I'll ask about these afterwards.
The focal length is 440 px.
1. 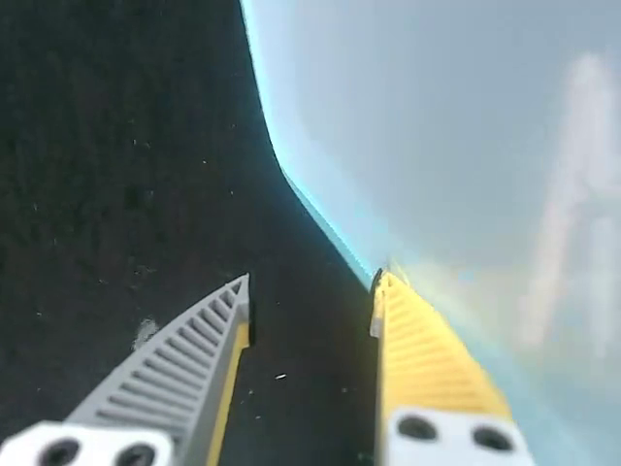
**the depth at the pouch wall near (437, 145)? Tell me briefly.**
Estimated at 0.153 meters.

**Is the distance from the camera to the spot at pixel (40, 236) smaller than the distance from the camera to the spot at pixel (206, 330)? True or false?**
false

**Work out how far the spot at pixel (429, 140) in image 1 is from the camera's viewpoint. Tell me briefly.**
Approximately 0.154 meters.

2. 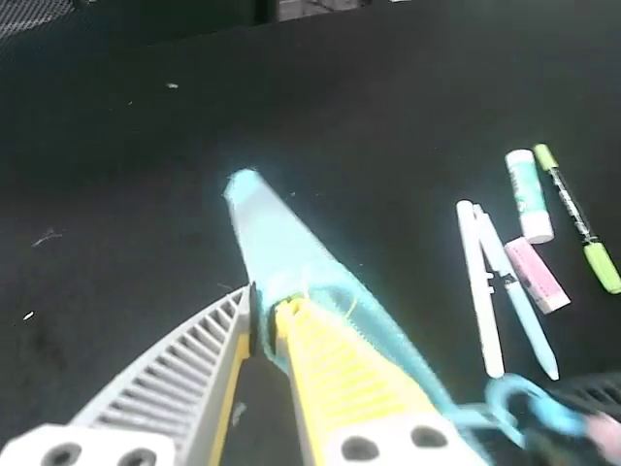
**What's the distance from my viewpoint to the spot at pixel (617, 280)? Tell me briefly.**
0.346 meters.

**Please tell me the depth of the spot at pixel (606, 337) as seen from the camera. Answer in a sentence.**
I'd estimate 0.333 meters.

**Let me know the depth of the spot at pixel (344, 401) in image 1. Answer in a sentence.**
It's 0.216 meters away.

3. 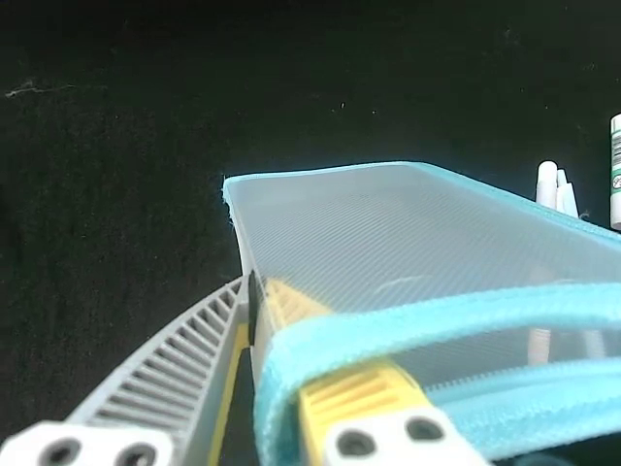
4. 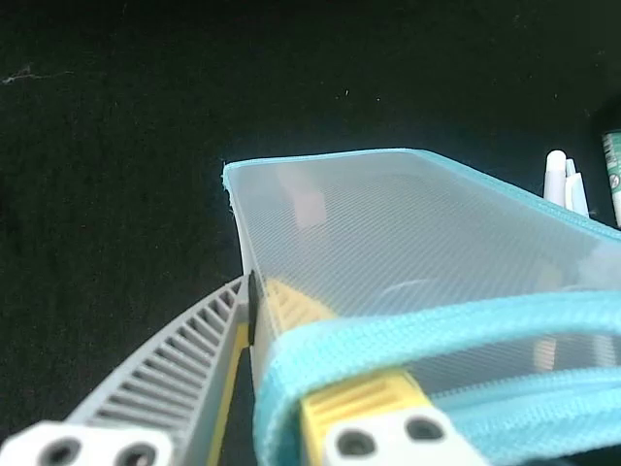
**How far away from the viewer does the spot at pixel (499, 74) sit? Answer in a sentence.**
I'd estimate 0.351 meters.

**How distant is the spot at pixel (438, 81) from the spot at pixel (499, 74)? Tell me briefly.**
Approximately 0.049 meters.

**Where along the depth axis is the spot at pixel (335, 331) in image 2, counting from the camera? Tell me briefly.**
About 0.114 meters.

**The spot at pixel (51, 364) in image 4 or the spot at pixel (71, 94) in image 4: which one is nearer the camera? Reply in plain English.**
The spot at pixel (51, 364) in image 4, by the look of it.

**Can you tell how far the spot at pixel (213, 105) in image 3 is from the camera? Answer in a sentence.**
I'd say 0.362 meters.

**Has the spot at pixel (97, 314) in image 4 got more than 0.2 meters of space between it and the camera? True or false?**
true

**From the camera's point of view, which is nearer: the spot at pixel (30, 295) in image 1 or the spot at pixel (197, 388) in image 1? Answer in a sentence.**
I'd say the spot at pixel (197, 388) in image 1.

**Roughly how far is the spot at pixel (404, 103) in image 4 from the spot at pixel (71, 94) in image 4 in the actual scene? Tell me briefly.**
roughly 0.260 meters

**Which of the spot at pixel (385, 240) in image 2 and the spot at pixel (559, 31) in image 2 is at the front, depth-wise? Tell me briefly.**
Should be the spot at pixel (385, 240) in image 2.

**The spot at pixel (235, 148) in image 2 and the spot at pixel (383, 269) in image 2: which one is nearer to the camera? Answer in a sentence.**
The closer one is the spot at pixel (383, 269) in image 2.

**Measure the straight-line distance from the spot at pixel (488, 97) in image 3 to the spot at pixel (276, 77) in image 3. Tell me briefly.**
Close to 0.172 meters.

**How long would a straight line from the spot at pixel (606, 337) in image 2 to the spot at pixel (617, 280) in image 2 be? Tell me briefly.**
Just about 0.048 meters.

